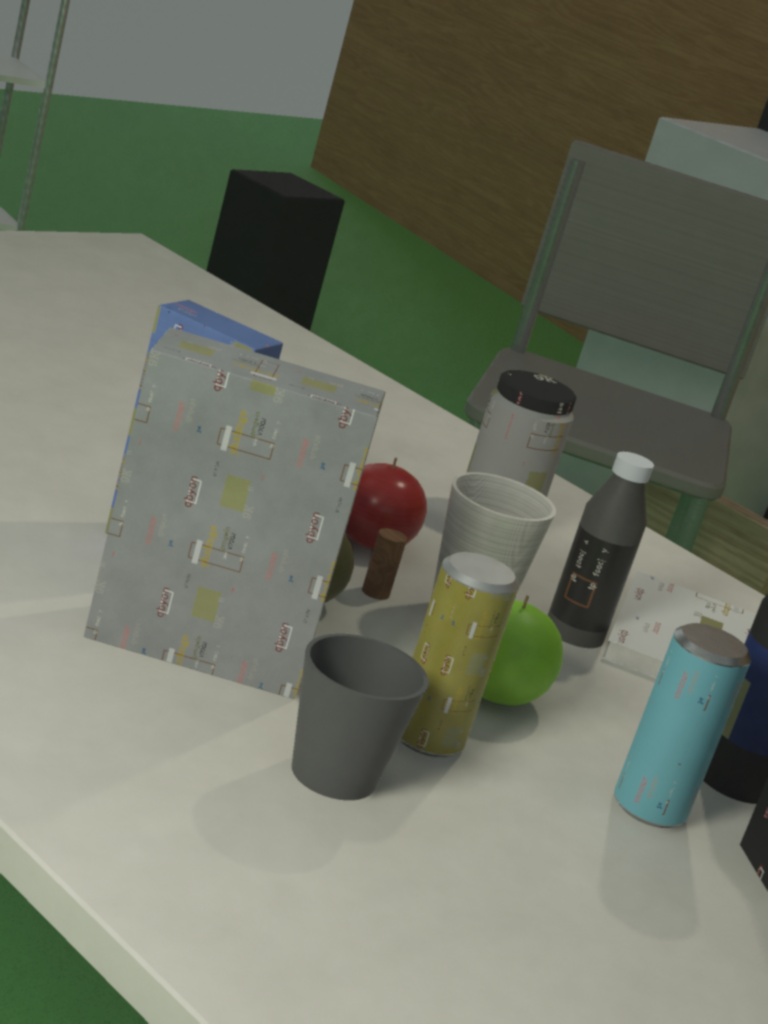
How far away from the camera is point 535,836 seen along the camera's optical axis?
111.3 centimetres

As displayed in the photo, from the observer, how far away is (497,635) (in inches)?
44.94

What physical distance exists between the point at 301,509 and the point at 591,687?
322 millimetres

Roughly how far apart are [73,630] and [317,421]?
0.772 feet

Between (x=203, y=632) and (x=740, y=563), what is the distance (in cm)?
247.0

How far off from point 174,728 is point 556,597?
40.6 cm

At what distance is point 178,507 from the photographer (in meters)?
1.147

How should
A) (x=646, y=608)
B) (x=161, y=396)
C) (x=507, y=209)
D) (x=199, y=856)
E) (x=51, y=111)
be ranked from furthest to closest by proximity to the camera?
(x=51, y=111), (x=507, y=209), (x=646, y=608), (x=161, y=396), (x=199, y=856)

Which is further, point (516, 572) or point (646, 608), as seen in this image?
point (646, 608)

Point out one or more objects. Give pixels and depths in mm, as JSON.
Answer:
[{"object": "bottle", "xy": [602, 554], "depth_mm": 1367}, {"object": "cup", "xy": [351, 721], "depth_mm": 1057}]

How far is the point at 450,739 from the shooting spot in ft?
3.818

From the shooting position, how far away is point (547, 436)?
1.529 meters

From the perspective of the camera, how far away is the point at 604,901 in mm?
1066

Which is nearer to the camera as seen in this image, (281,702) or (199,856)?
(199,856)

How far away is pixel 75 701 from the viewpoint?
111.0 centimetres

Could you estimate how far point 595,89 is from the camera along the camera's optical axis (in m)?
5.121

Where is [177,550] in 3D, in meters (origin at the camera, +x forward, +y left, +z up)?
(1.158, 0.138, -0.026)

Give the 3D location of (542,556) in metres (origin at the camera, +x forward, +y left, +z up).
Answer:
(1.554, -0.143, -0.040)
